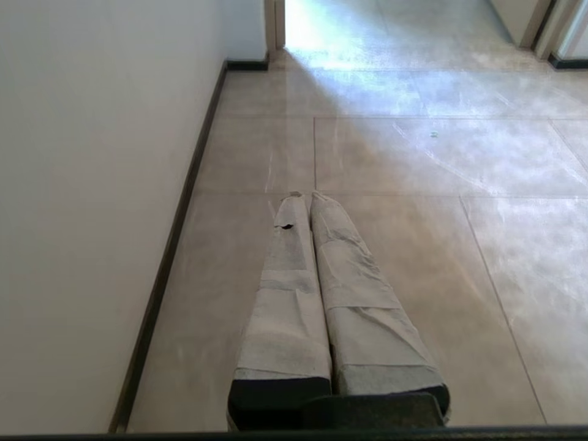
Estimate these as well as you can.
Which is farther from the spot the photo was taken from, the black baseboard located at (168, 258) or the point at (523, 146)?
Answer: The point at (523, 146)
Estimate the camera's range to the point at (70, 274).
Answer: Approx. 545 mm
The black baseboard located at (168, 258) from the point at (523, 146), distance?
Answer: Approx. 1127 mm
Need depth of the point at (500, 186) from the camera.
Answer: Approx. 1154 mm
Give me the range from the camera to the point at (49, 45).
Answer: Approx. 487 mm
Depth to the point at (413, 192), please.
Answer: Approx. 1136 mm
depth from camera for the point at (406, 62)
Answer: Approx. 1726 mm
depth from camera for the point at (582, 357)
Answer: Approx. 794 mm
